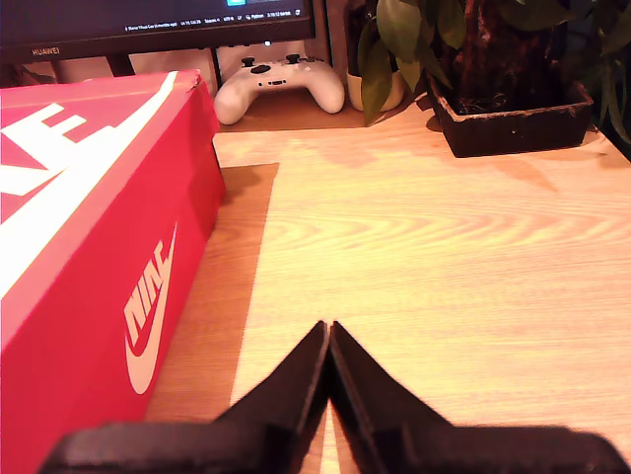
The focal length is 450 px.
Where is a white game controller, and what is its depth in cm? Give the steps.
Location: (310, 73)
Edges: (217, 93), (339, 80)
Span in pixels = √((339 − 217)² + (93 − 80)²) = 123 px
True span ≈ 14.8 cm
Depth = focal length × true span ÷ span in pixels = 450 × 14.8 ÷ 123 = 54.1 cm
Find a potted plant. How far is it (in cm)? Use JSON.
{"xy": [503, 94], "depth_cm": 46.1}
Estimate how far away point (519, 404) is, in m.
0.23
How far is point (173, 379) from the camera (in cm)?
26.6
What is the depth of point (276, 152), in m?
0.48
